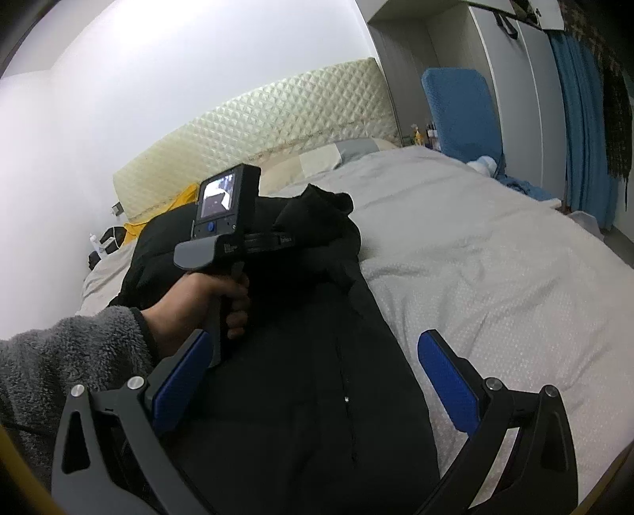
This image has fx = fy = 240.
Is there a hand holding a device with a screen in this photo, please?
Yes, there is.

Estimate the distance from the camera to point 416,65. (Unit: inches)
Estimated at 36.2 inches.

Verify: the white quilt seen at 495,254 has smaller depth from the camera than the large black padded jacket seen at 301,357.
No

I need the depth offset of point 307,346 relative to point 374,378, please. (Unit: inches)
2.3 inches.

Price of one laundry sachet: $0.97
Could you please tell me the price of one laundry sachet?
One laundry sachet costs $0.97.

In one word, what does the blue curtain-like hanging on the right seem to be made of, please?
Fabric

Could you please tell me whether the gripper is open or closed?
The gripper is open.

